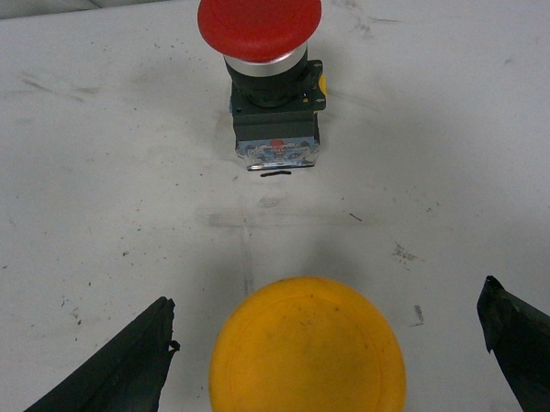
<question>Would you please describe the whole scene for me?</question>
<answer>A push button with a red cap and a dark body is at the top of a pale, scuffed surface. A round yellow-orange object is at the bottom of the view, partly cut off by the edge. Dark gripper fingers reach in from the left and right.</answer>
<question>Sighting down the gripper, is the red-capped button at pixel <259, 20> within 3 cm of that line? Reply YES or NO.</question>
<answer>NO</answer>
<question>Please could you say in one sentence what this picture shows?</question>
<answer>The picture shows a red-capped push button and a round yellow object on a pale, marked surface, with dark gripper fingers at either side.</answer>
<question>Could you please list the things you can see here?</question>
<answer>Red-capped push button, round yellow object, black gripper fingers, pale surface</answer>
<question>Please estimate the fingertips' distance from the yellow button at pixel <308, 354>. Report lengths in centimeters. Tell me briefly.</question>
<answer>About 3.1 cm from the yellow button at pixel <308, 354>.</answer>
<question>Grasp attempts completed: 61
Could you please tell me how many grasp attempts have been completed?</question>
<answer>61 grasp attempts</answer>
